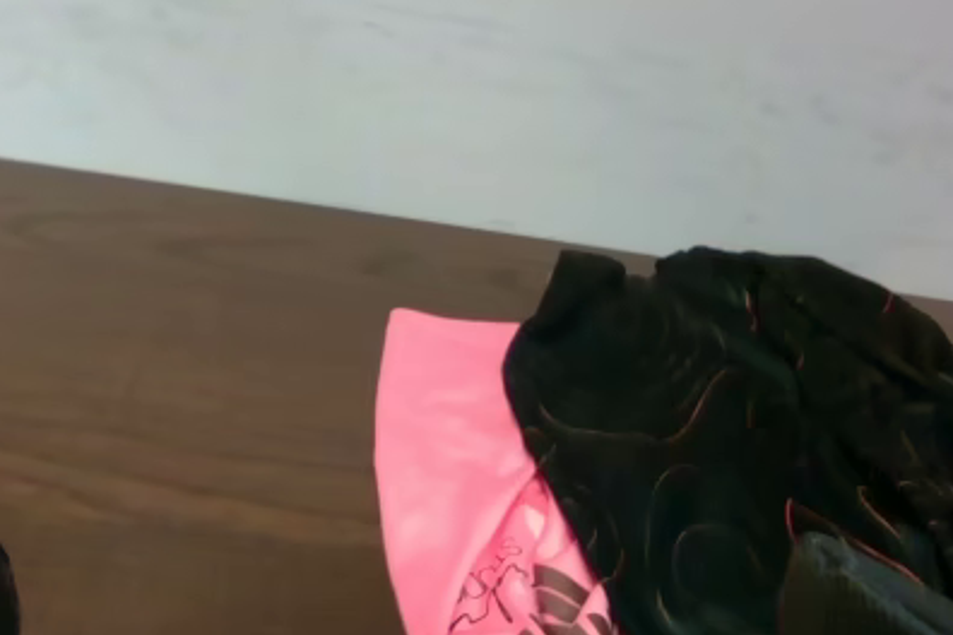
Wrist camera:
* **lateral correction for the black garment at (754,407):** right
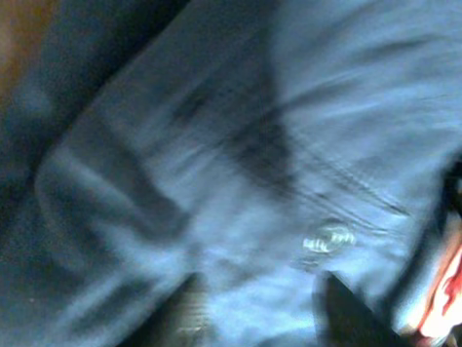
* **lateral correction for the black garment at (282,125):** right
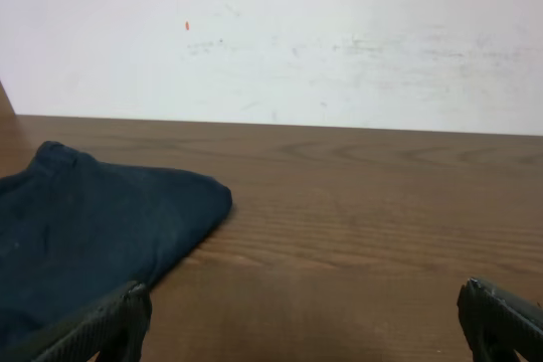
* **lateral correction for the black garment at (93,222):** left
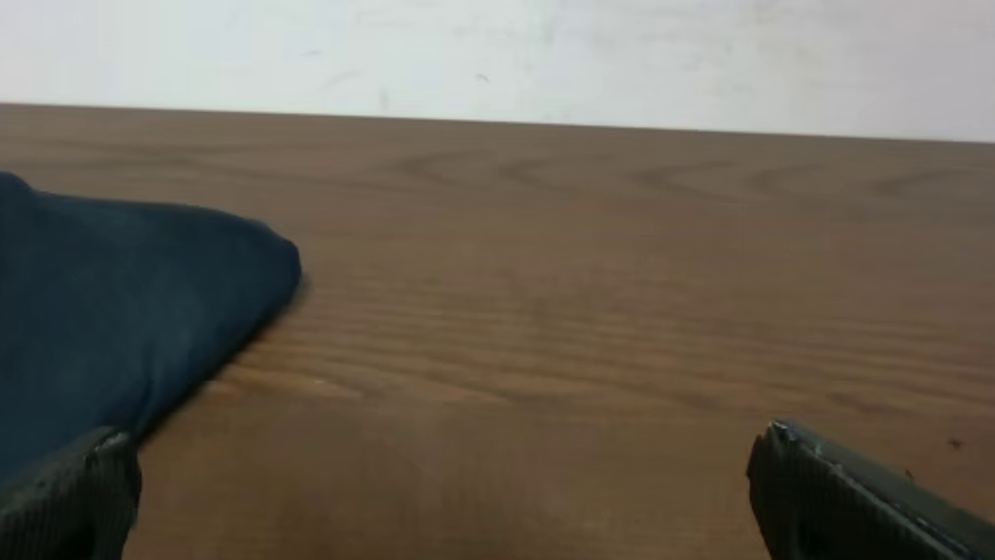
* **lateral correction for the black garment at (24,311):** left
